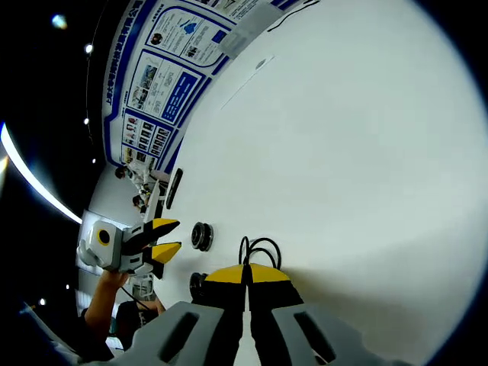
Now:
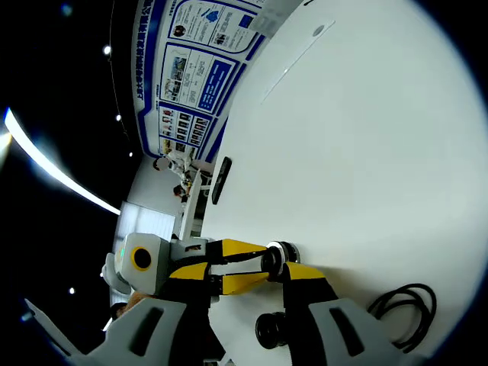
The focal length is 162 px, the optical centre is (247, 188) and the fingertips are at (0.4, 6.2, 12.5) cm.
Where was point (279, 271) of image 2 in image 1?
[198, 242]
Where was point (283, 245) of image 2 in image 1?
[202, 224]
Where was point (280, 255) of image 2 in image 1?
[199, 231]
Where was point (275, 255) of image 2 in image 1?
[197, 231]
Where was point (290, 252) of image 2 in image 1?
[207, 230]
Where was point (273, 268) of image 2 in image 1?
[195, 240]
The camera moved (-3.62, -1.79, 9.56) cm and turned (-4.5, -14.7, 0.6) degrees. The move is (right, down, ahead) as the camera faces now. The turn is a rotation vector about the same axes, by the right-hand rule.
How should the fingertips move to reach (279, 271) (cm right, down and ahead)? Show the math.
Match in image 1: (198, 242)
Lens distortion: too large to triangulate
Depth ≈ 13.1 cm
Right of the camera ≈ 2.9 cm
Down from the camera ≈ 7.5 cm
Offset = (right, down, depth) - fingertips = (2.9, 7.5, 13.1) - (0.4, 6.2, 12.5) = (2.5, 1.3, 0.6) cm
Between the fingers? maybe
